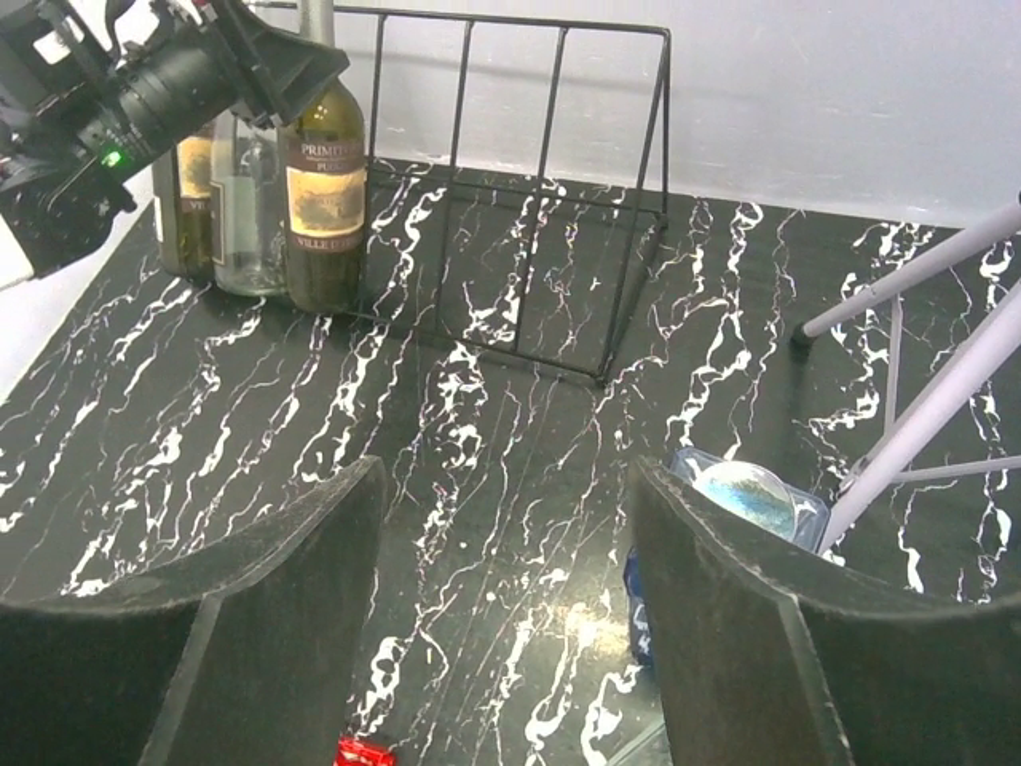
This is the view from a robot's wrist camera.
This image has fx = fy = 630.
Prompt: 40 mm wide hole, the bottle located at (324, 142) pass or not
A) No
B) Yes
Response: A) No

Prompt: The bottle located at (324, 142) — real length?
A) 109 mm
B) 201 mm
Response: B) 201 mm

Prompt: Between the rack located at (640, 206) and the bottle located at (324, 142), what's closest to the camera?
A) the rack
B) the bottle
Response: B) the bottle

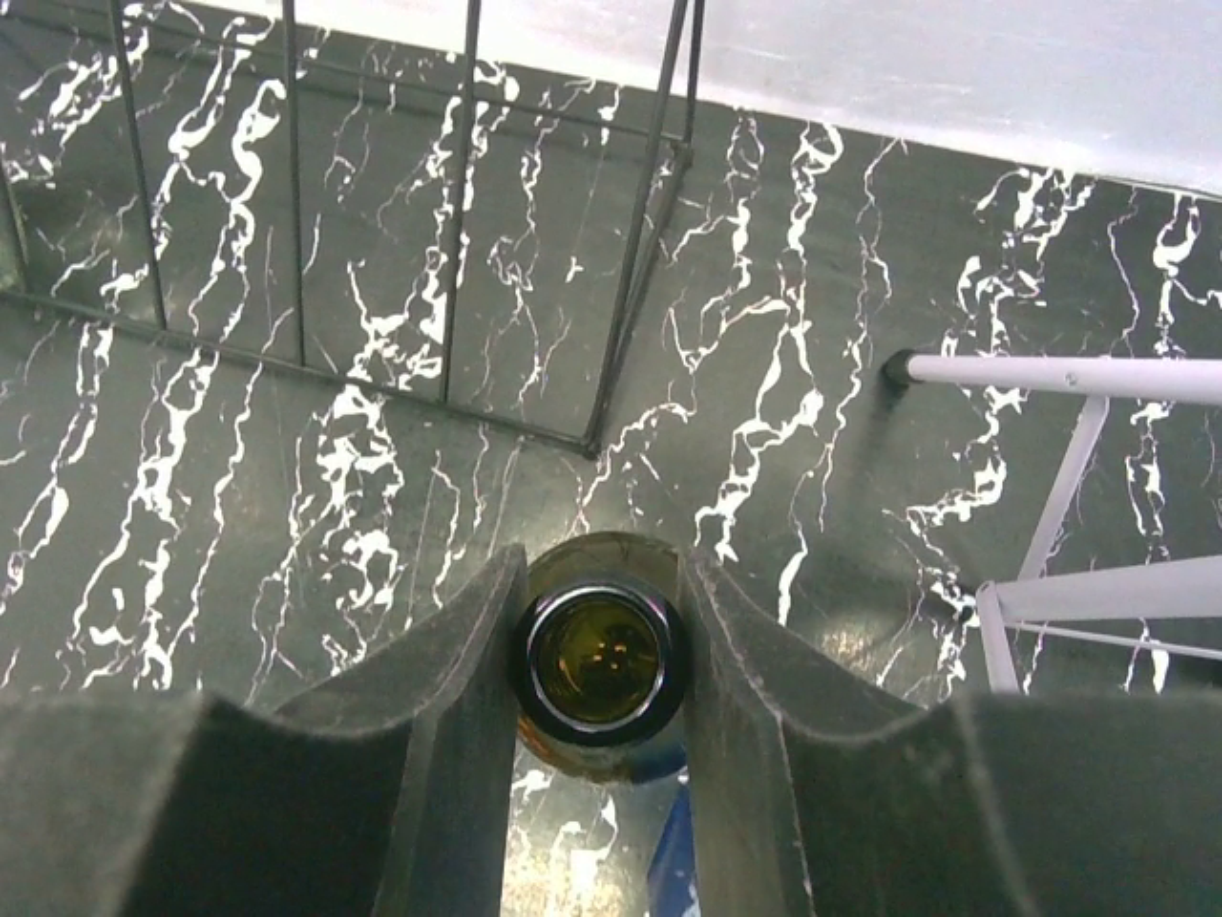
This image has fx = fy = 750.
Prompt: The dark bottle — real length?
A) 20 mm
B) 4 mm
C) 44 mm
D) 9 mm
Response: C) 44 mm

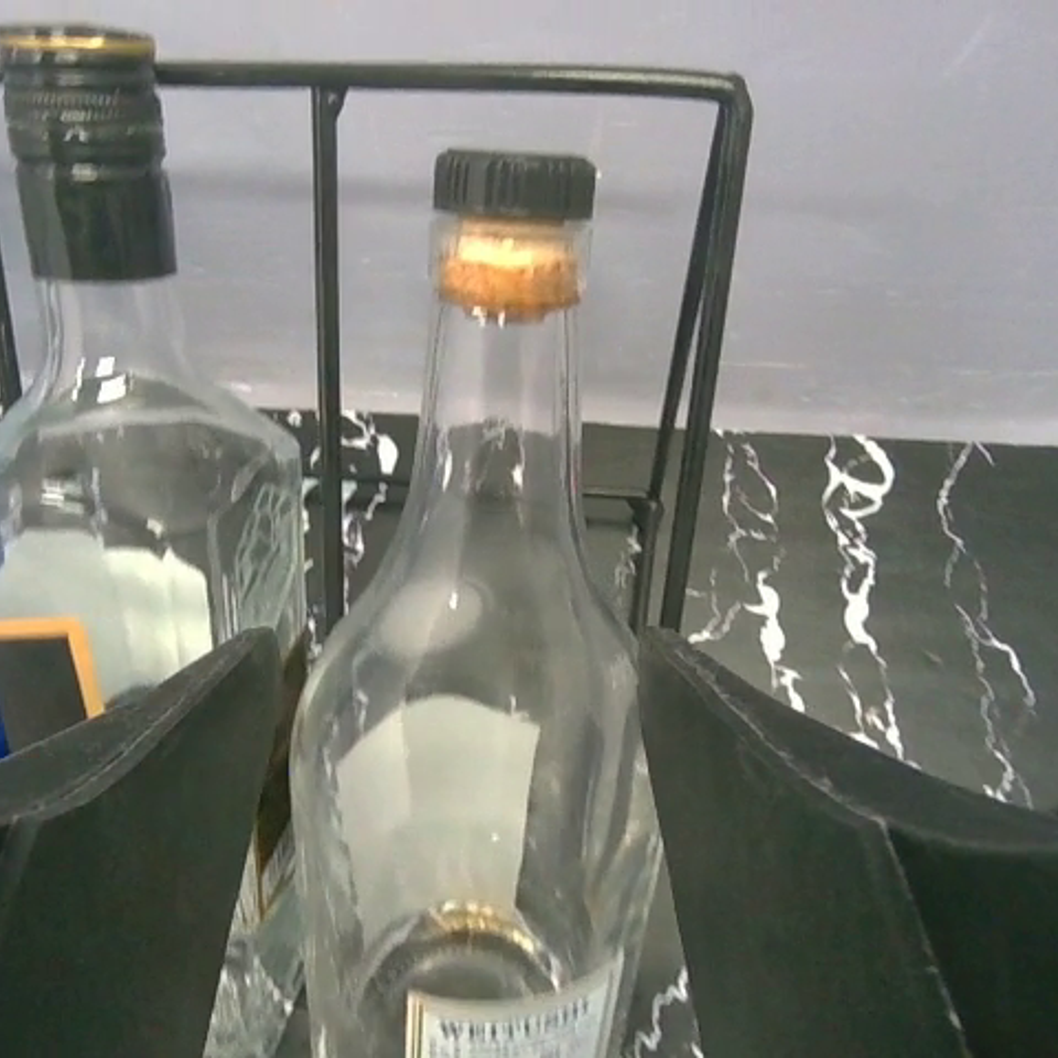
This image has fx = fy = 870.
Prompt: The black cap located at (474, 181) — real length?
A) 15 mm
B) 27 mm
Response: B) 27 mm

